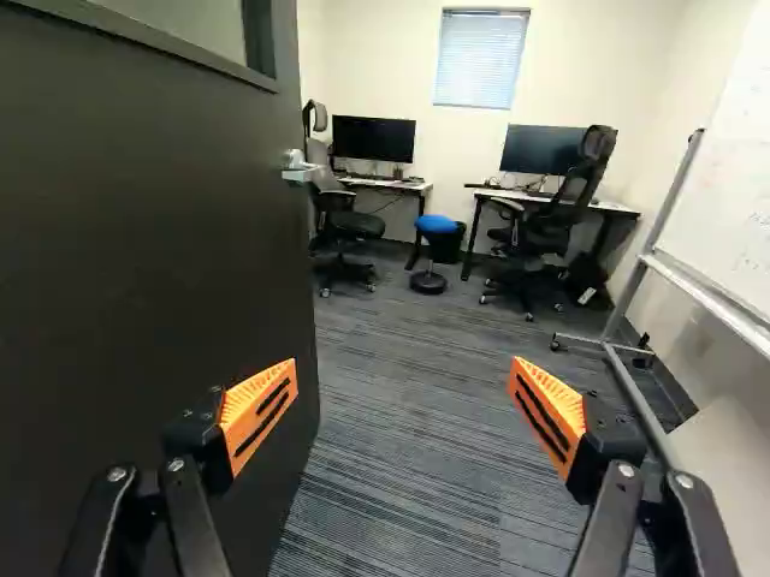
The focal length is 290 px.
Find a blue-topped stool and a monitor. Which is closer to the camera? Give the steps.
Blue-topped stool: pixel (439, 228), depth ≈ 212.3 cm
Monitor: pixel (375, 138), depth ≈ 268.1 cm
Compare the depths: 212.3 < 268.1
Closer to the camera: blue-topped stool
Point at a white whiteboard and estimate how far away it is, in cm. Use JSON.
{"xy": [717, 227], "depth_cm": 105.2}
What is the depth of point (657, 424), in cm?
121.2
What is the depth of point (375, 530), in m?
0.900
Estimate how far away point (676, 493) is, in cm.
9.3
